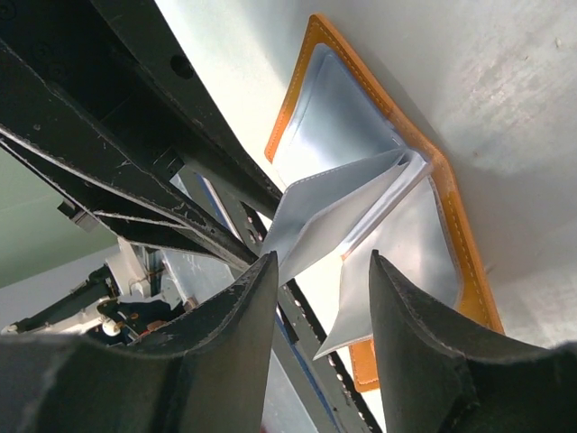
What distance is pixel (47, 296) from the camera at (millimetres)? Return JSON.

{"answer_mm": 1919}

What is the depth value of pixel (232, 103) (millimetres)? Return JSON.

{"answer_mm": 283}

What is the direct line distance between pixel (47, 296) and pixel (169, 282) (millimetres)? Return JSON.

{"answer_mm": 1232}

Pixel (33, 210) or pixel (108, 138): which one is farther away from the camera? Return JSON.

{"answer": "pixel (33, 210)"}

